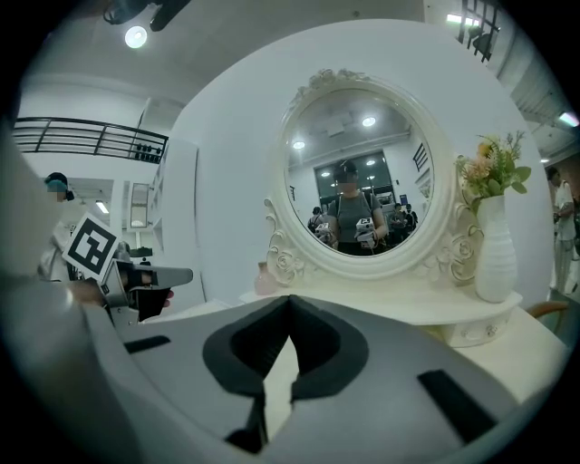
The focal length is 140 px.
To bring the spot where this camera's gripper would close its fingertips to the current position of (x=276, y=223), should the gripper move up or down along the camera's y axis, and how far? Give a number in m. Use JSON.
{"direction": "up", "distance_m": 0.074}

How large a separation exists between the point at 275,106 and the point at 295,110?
5.84 inches

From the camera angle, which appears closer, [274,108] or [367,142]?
[367,142]

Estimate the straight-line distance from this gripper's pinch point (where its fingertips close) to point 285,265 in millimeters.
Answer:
330

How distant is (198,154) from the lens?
0.940 m

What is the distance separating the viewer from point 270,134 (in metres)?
0.506

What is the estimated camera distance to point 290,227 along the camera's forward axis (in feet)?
1.401

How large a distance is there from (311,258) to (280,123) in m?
0.495

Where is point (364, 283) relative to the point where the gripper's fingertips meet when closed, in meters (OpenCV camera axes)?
(0.209, 0.089, 0.214)

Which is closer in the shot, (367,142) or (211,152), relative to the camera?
(367,142)

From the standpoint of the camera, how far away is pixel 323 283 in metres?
0.386

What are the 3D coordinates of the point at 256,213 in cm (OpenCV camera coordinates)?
(-13.3, -6.9, 57.2)

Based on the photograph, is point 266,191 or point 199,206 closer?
point 266,191

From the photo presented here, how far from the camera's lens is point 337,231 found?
39.2cm

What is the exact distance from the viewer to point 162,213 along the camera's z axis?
777mm

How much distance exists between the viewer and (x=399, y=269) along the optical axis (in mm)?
269

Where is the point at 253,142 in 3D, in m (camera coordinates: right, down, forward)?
(-0.164, -0.408, 0.571)

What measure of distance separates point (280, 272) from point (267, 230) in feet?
0.510

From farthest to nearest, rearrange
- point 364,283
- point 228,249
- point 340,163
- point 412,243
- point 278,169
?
point 228,249
point 278,169
point 340,163
point 364,283
point 412,243

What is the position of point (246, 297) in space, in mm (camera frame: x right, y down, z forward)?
(-134, 218, 401)

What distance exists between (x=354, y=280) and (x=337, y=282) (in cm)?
5.0

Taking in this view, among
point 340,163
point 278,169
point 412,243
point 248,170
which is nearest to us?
point 412,243

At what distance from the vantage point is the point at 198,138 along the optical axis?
97.8 cm

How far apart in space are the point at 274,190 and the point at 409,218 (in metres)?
0.420

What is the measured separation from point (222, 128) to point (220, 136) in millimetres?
65

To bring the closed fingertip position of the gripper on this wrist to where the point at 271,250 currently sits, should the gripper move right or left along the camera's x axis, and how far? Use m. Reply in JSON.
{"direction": "left", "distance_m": 0.052}

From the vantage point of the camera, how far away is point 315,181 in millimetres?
429
